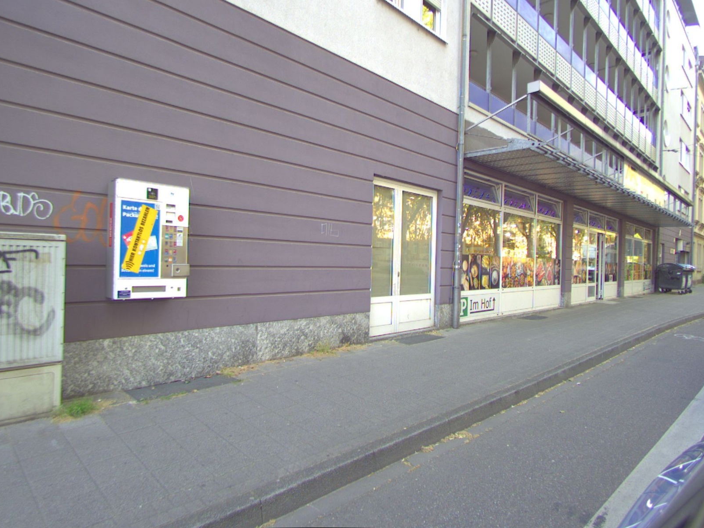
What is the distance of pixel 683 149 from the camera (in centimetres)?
2688

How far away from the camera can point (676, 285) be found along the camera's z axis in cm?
2168

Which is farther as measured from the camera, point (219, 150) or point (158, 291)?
point (219, 150)

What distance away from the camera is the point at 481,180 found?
985cm

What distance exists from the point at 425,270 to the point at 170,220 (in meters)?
5.02

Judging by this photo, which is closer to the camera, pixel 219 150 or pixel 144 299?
pixel 144 299

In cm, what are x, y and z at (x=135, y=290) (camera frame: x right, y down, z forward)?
(-192, 22, 375)

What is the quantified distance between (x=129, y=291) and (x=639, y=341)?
9.02m

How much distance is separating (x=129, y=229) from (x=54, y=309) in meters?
0.85

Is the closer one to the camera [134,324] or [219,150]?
[134,324]

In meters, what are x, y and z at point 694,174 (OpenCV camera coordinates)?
(22.19, -5.58, 30.00)

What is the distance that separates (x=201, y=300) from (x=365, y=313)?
267 cm

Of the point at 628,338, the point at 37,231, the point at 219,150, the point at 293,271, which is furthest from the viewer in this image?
the point at 628,338

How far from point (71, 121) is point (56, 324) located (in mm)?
1666

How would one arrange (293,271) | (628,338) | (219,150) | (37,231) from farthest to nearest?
1. (628,338)
2. (293,271)
3. (219,150)
4. (37,231)

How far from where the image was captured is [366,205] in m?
6.46

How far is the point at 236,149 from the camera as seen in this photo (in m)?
4.81

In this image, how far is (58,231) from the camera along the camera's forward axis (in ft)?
11.6

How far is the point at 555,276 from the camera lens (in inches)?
494

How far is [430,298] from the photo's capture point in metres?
7.99

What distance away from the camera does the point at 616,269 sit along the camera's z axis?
1710cm

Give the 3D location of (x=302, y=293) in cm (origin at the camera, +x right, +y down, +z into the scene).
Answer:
(-63, 37, 557)

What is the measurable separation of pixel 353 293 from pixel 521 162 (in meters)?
5.05
